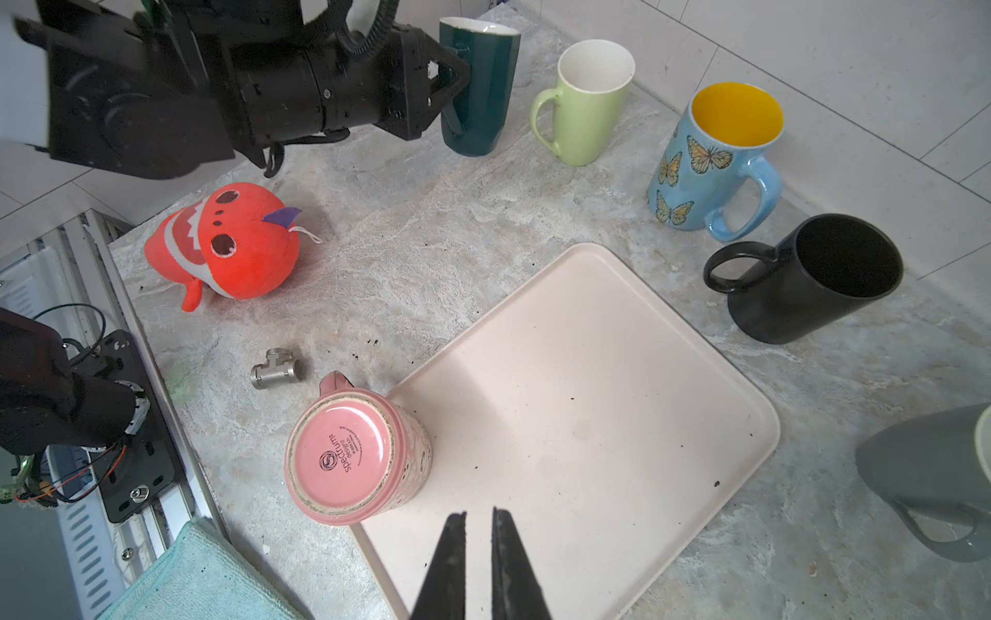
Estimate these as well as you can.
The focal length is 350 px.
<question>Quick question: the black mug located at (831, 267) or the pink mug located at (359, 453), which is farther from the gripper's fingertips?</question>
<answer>black mug</answer>
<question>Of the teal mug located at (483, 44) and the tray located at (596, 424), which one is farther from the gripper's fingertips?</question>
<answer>teal mug</answer>
